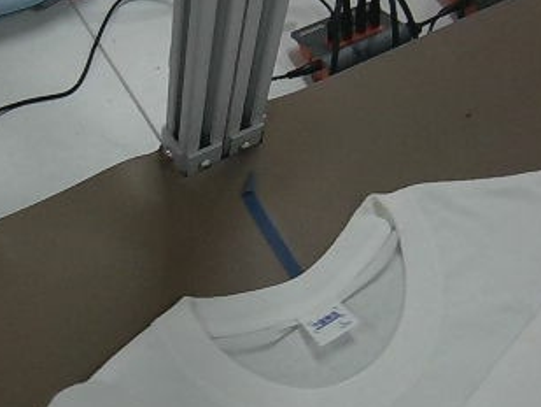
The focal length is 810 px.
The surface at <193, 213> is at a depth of 54 centimetres.
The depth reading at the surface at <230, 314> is 51 centimetres.
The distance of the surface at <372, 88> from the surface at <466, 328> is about 20 centimetres.
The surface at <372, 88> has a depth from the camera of 62 centimetres.
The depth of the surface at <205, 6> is 43 centimetres.
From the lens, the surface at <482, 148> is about 61 centimetres away.
